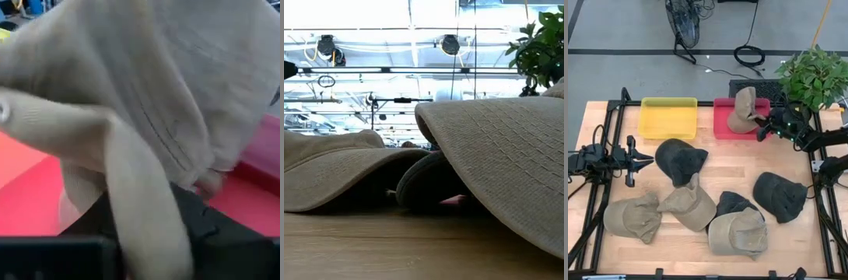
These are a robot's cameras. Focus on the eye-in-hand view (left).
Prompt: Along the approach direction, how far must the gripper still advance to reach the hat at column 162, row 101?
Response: About 1.1 in

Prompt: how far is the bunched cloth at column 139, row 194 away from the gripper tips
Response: About 1.7 in

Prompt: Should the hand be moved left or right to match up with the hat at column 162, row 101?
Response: Right

